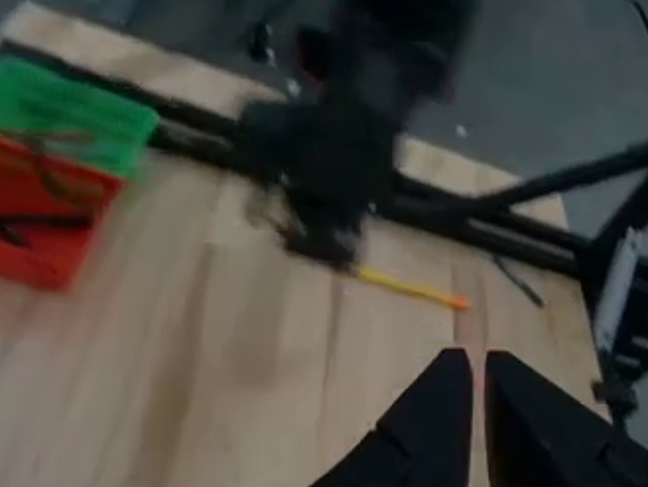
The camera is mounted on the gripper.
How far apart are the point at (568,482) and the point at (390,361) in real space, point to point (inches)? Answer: 23.3 inches
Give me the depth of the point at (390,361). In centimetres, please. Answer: 64.2 centimetres
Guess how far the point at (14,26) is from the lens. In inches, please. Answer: 31.9 inches
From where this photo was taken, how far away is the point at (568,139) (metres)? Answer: 2.870 metres
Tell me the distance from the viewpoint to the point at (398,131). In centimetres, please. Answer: 37.0 centimetres
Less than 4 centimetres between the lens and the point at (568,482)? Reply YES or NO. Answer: NO
